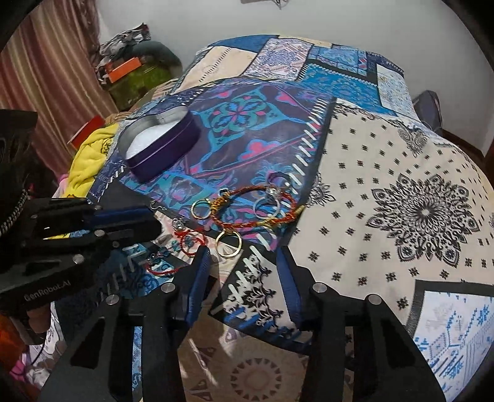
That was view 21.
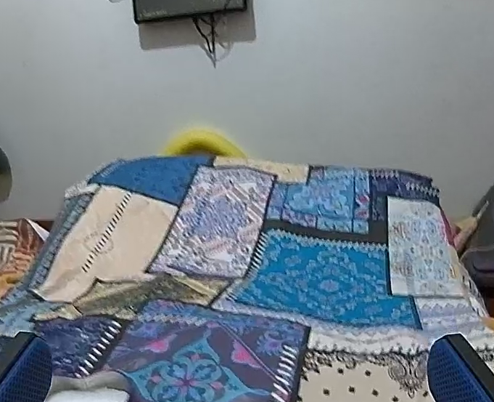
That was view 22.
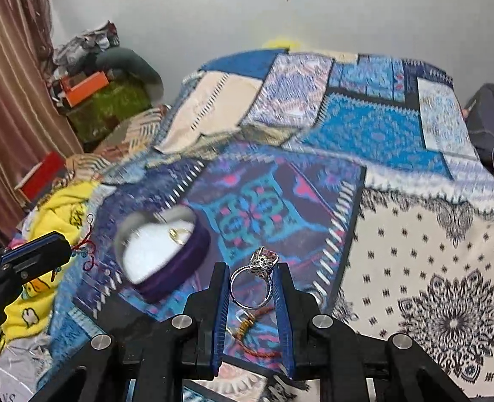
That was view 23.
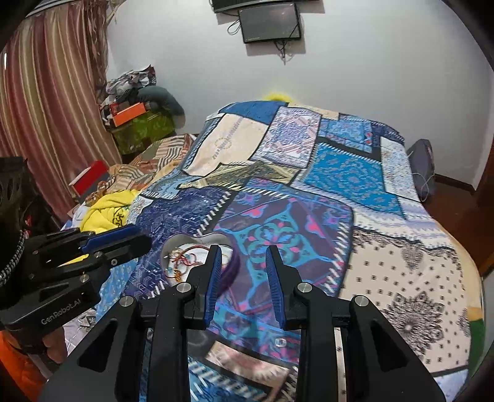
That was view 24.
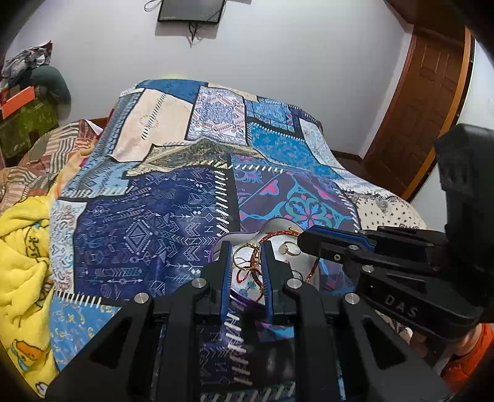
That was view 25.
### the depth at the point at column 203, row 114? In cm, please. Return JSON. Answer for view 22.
{"estimate_cm": 161.7}

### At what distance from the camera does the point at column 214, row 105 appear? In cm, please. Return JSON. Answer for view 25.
{"estimate_cm": 57.2}

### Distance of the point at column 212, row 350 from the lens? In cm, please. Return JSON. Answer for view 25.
{"estimate_cm": 11.1}

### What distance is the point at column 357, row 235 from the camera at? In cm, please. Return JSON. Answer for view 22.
{"estimate_cm": 79.4}

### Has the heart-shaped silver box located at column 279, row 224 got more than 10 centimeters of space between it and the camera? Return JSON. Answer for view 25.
{"estimate": true}

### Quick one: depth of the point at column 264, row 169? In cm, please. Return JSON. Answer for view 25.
{"estimate_cm": 28.8}

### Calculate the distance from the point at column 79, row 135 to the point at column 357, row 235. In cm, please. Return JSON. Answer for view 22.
{"estimate_cm": 129.3}

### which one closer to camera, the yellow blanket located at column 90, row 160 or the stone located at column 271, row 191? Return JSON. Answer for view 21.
{"estimate": "stone"}

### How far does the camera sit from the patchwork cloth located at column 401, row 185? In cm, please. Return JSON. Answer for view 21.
{"estimate_cm": 12.9}

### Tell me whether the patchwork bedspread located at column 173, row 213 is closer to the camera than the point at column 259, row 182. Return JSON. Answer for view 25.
{"estimate": true}

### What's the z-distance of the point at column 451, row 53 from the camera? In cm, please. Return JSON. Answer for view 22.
{"estimate_cm": 142.9}

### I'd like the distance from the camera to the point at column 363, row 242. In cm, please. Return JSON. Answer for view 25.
{"estimate_cm": 12.5}

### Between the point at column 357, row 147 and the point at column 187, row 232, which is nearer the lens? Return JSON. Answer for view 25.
{"estimate": "point at column 187, row 232"}

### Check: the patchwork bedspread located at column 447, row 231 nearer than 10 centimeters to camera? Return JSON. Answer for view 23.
{"estimate": false}

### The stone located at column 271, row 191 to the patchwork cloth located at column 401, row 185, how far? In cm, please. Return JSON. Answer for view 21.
{"estimate_cm": 12.7}

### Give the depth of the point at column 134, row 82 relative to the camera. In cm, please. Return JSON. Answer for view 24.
{"estimate_cm": 120.2}

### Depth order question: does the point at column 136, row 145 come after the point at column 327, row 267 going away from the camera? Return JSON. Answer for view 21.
{"estimate": true}

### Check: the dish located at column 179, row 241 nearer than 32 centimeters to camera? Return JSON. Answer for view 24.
{"estimate": true}

